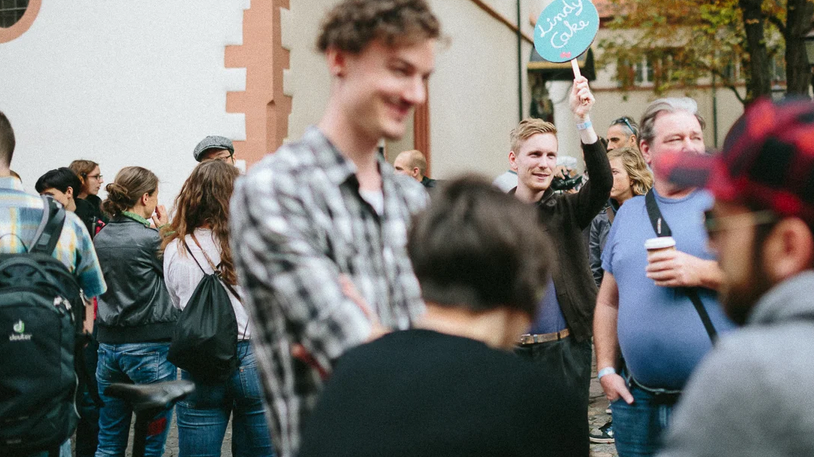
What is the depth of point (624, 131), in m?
7.887
